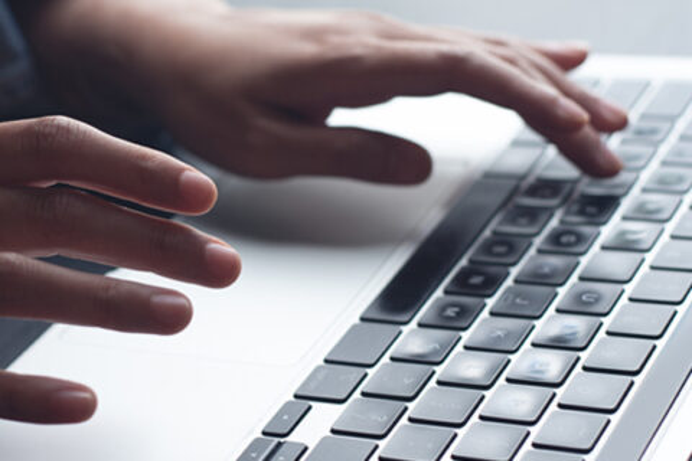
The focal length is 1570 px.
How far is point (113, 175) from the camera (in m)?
0.37
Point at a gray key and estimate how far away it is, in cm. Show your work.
Position in the image: (364, 345)
Endpoints: (325, 360), (400, 329)
Apparent size = √((400 − 325)² + (360 − 329)²) = 81 px
Physical size ≈ 1.9 cm
Depth = focal length × physical size / apparent size = 1570 × 1.9 / 81 = 36.8 cm
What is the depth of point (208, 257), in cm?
36.0
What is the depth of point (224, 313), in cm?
40.5
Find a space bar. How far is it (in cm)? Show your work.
Position in the image: (440, 252)
Endpoints: (379, 320), (505, 179)
Apparent size = √((505 − 379)² + (320 − 179)²) = 189 px
Physical size ≈ 5.0 cm
Depth = focal length × physical size / apparent size = 1570 × 5.0 / 189 = 41.5 cm
